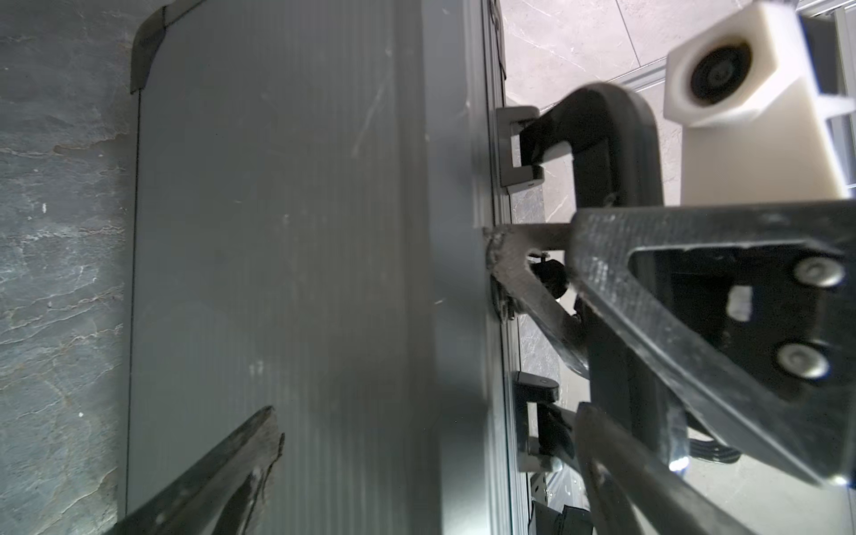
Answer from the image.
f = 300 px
**Question:** Identify whether the black corner cap seen at (153, 30) is left or right of the gripper in the image.
**Answer:** Left

**Question:** Determine, in the wrist camera frame, whether the TCP must shift up or down to point straight at the black corner cap seen at (153, 30).
**Answer:** Up

**Question:** Tell me how much farther the gripper must advance to line up with the black corner cap seen at (153, 30). No need to be exact. Write numbers in words.
**Answer:** Eighteen centimetres

